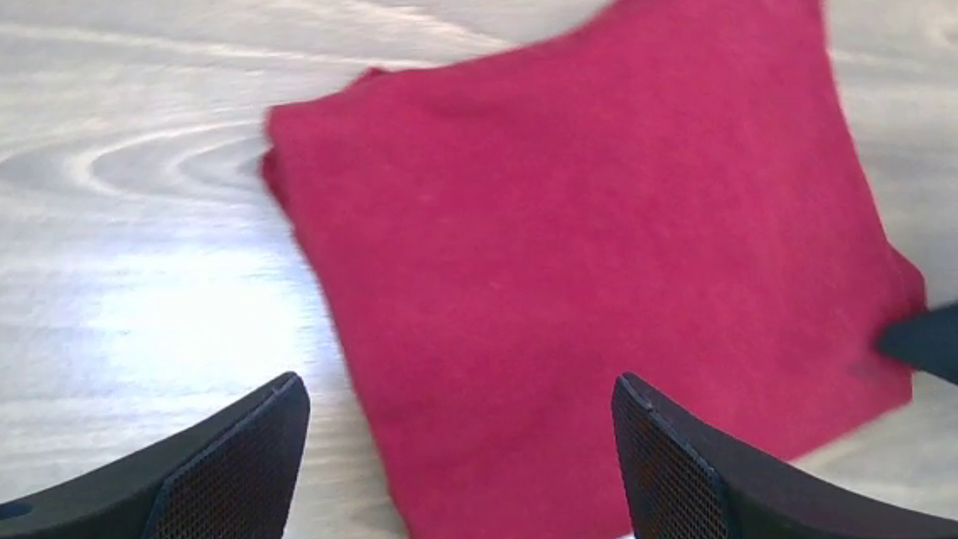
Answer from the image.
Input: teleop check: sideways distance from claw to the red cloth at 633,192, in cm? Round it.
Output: Right by 7 centimeters
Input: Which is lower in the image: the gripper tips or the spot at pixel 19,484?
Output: The spot at pixel 19,484
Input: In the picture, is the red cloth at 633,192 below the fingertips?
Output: No
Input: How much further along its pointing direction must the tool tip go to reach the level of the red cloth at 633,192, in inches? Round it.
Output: About 5 inches
